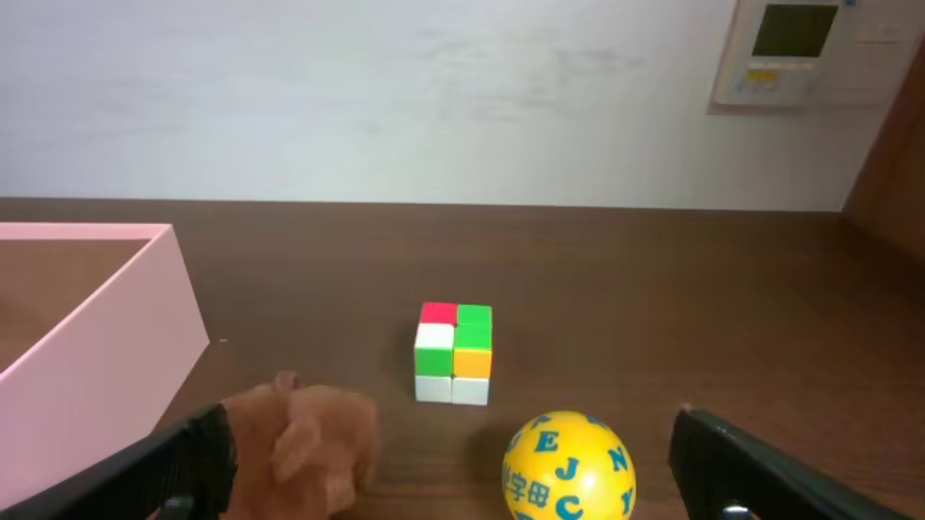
Q: how wide the colour cube at 454,327 is? Reply in plain English.
A: Best guess: 0.049 meters.
Q: how far away is the brown plush at 304,428 from the camera in this shot
Reply in plain English.
A: Its depth is about 0.216 meters.
Q: Depth of the yellow letter ball at 567,471 from the viewer? Reply in plain English.
A: About 0.210 meters from the camera.
